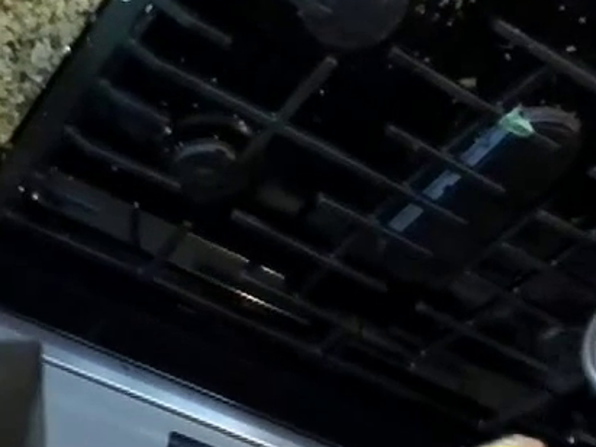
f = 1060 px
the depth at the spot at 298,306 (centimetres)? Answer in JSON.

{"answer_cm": 105.9}

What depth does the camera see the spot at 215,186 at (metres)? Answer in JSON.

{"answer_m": 0.938}

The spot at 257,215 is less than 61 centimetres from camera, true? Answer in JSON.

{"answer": false}

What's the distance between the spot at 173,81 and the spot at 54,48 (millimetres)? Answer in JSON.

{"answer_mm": 98}

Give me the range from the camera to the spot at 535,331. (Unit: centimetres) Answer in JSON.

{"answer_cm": 112.4}

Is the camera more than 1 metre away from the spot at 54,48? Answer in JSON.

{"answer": false}

